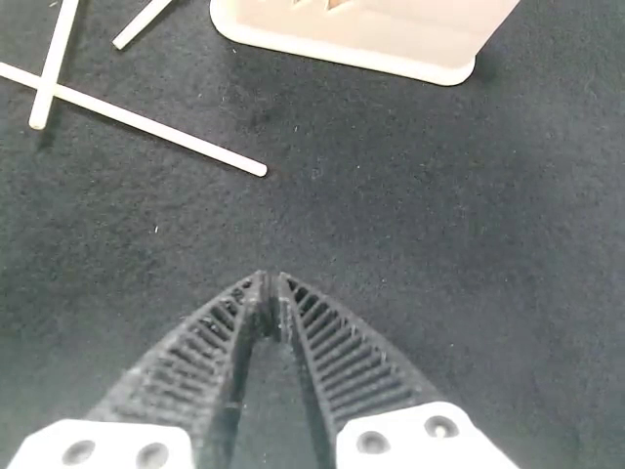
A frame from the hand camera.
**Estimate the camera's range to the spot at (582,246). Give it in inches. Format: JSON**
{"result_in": 8.7}

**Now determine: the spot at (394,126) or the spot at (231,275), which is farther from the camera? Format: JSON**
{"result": "spot at (394,126)"}

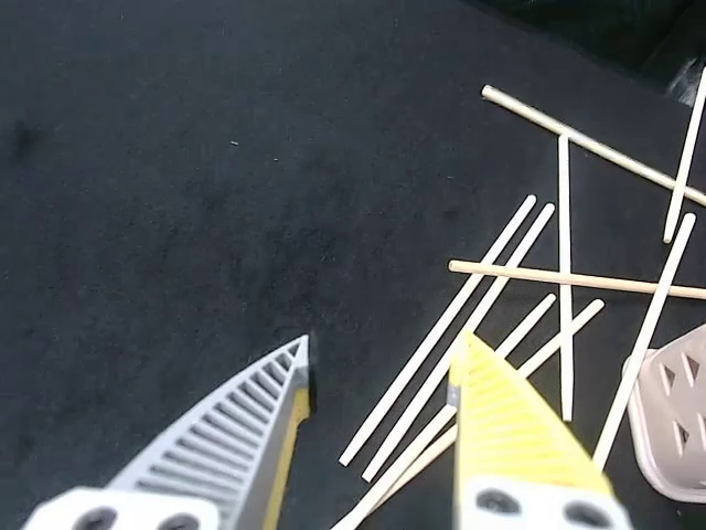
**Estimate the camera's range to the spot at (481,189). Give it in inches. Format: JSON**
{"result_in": 12.3}

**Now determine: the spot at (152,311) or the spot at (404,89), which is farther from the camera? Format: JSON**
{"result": "spot at (404,89)"}

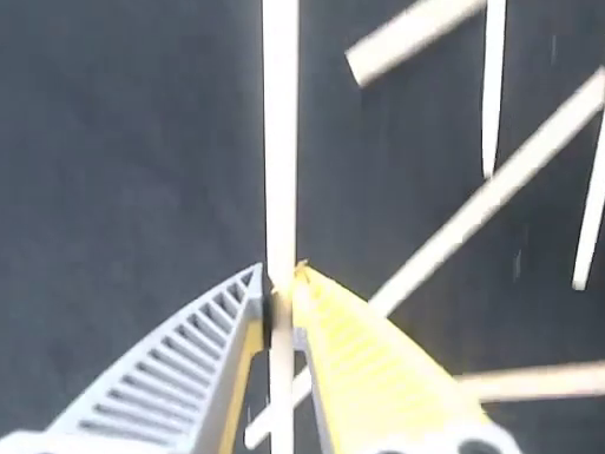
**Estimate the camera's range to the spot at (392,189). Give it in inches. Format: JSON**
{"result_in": 8.7}

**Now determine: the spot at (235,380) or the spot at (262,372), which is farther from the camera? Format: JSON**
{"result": "spot at (262,372)"}

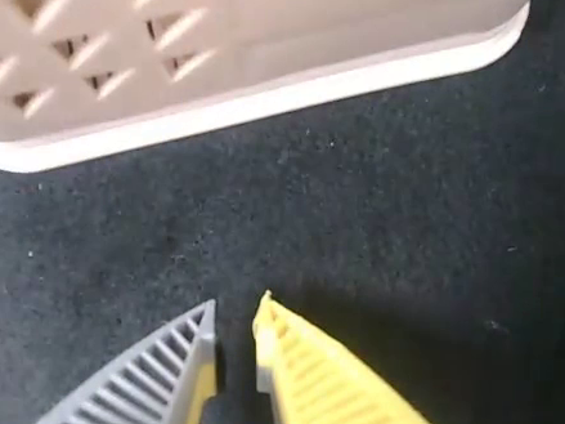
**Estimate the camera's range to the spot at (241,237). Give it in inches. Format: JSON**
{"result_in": 5.6}

